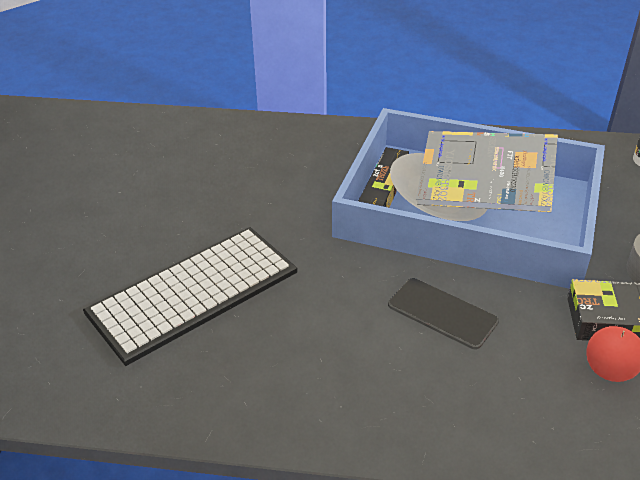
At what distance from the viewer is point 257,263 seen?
120.5cm

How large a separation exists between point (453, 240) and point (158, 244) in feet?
1.571

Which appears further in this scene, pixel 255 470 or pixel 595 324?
pixel 595 324

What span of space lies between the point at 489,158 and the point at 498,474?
1.772 ft

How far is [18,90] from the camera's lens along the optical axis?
317.3 cm

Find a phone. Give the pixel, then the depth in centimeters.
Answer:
(444, 313), 112.7 centimeters

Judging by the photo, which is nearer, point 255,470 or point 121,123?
point 255,470

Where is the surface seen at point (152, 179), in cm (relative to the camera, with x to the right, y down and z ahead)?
(-30.6, -11.1, 140.2)

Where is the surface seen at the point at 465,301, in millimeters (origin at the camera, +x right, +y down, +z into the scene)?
(217, 92, 1146)

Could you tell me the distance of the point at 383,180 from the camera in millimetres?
1323

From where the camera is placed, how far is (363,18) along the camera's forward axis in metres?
3.658

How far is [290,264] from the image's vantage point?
3.946 feet

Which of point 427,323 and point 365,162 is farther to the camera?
point 365,162

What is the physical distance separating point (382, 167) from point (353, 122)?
8.73 inches

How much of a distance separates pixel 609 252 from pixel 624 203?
0.465 feet

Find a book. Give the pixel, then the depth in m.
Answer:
(488,171), 1.253 m

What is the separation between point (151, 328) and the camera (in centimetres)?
110.1

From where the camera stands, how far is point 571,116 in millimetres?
2975

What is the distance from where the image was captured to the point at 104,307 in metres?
1.132
